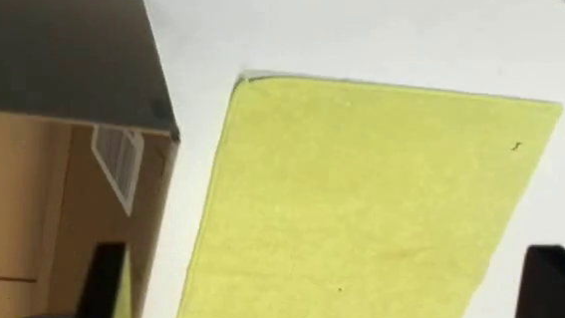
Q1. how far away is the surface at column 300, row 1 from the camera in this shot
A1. 60.7 cm

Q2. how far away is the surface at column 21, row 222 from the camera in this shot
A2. 63.3 cm

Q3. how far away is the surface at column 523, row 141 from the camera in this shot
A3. 72.6 cm

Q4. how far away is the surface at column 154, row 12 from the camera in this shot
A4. 58.2 cm

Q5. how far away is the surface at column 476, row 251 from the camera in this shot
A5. 78.2 cm

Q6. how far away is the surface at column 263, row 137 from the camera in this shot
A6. 65.9 cm

